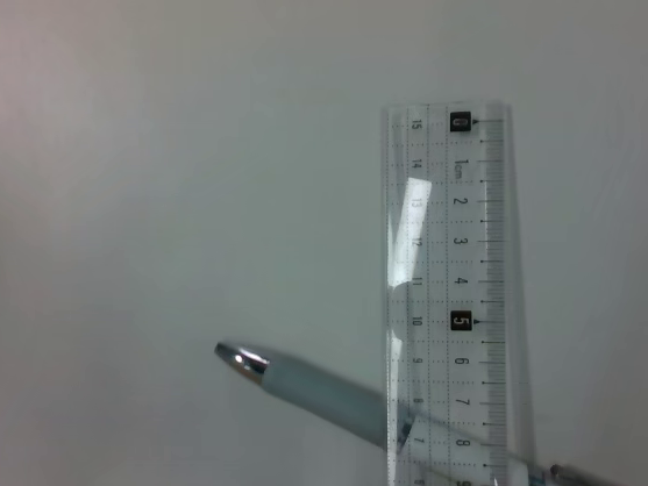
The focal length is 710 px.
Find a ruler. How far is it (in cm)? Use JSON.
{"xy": [449, 326], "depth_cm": 18.7}
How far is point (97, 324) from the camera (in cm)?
21.5
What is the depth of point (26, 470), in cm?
22.3
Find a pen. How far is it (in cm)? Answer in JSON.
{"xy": [327, 395], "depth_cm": 19.2}
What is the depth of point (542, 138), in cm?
18.1
